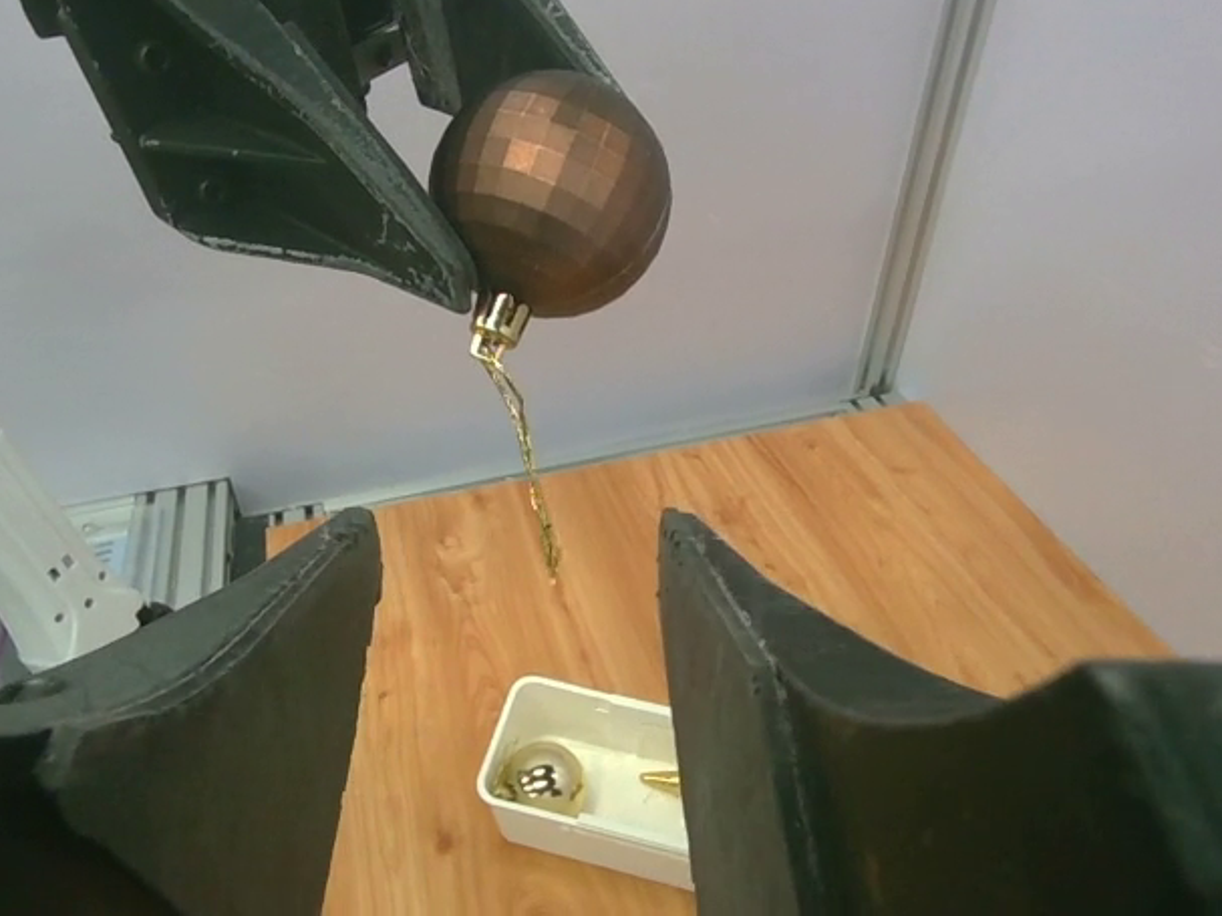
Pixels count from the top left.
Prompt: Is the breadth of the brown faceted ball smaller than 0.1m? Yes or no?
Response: Yes

